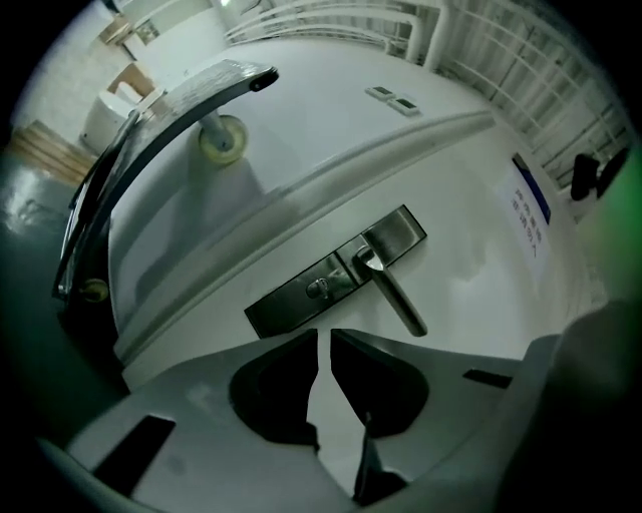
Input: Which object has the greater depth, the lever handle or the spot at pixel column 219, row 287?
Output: the spot at pixel column 219, row 287
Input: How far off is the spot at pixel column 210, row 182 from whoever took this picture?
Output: 325 mm
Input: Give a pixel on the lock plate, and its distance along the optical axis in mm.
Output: column 336, row 273, 222 mm
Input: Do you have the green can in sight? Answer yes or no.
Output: no
